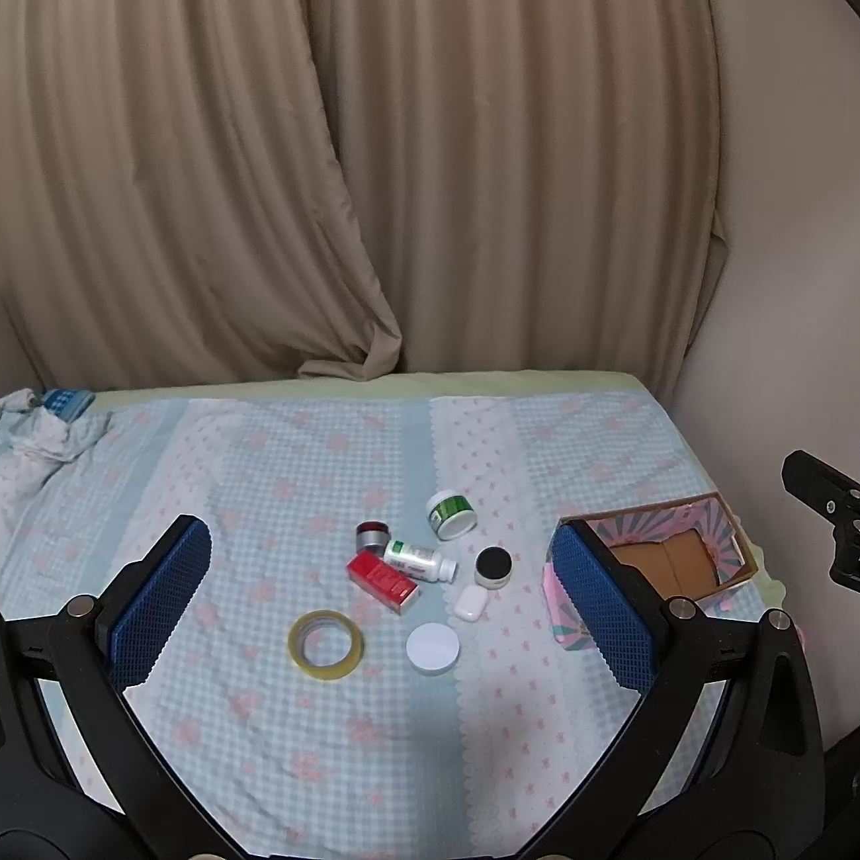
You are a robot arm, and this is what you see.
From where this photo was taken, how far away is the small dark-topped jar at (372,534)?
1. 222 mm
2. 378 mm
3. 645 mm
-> 3.
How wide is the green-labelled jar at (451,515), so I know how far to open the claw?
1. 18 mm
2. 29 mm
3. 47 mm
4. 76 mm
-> 4.
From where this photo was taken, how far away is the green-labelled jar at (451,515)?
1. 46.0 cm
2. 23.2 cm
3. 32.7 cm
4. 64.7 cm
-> 4.
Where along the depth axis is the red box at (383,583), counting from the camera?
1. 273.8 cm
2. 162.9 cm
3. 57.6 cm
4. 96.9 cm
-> 3.
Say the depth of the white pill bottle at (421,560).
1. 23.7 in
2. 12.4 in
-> 1.
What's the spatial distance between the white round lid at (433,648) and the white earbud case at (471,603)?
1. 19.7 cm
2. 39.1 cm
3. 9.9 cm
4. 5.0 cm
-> 3.
